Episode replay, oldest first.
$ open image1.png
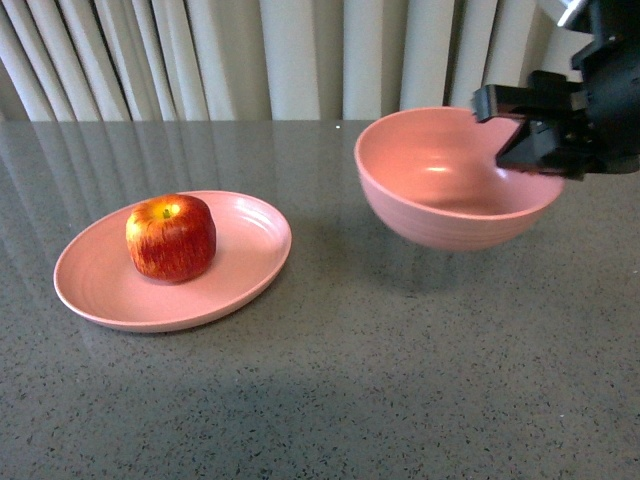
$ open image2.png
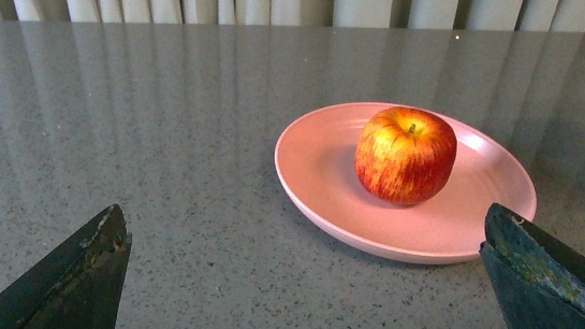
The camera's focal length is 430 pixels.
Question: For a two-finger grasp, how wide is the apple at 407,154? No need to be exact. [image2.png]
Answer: 67 mm

